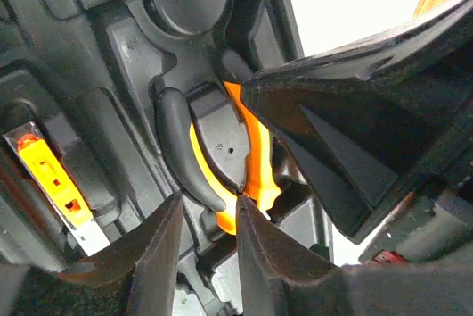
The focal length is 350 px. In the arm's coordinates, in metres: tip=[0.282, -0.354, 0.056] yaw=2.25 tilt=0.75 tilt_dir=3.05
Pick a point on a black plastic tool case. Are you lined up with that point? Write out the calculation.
Black plastic tool case: pixel (62, 34)
Where the gripper would land if it went straight down: (182, 183)
Gap right in the image: about -0.042 m
Gap up in the image: about 0.067 m
Image right, in the arm's axes = (cos(yaw), sin(yaw)) = (cos(2.25), sin(2.25)) = (-0.628, 0.778)
Image up, in the arm's axes = (-sin(yaw), cos(yaw)) = (-0.778, -0.628)
Move = gap right * image right + gap up * image up = -0.042 * (-0.628, 0.778) + 0.067 * (-0.778, -0.628) = (-0.026, -0.075) m
Goal = tip + move = (0.282, -0.354) + (-0.026, -0.075) = (0.256, -0.429) m
Distance to move = sqrt((-0.026)^2 + (-0.075)^2) = 0.079 m
Lined up (within 0.02 m)? 0.079 >= 0.02, so no
